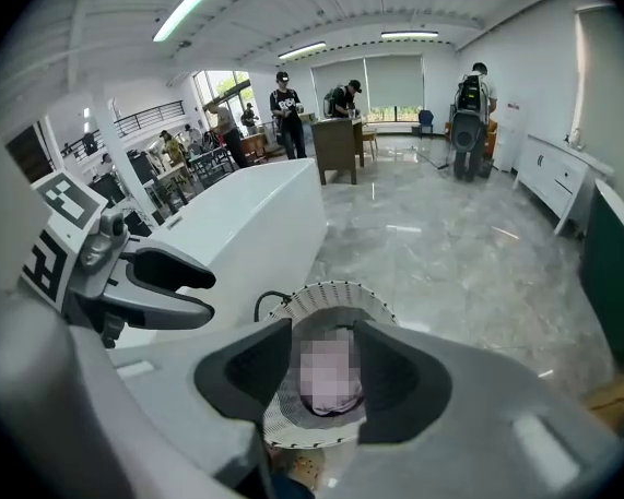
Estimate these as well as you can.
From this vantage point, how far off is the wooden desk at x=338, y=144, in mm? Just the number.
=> 1615
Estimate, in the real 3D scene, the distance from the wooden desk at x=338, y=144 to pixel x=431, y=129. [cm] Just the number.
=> 405.0
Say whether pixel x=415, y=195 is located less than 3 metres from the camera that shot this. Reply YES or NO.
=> YES
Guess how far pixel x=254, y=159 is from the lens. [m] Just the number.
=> 3.882
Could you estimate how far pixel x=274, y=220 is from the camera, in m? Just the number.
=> 0.678
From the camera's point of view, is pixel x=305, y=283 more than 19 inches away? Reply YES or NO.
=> YES
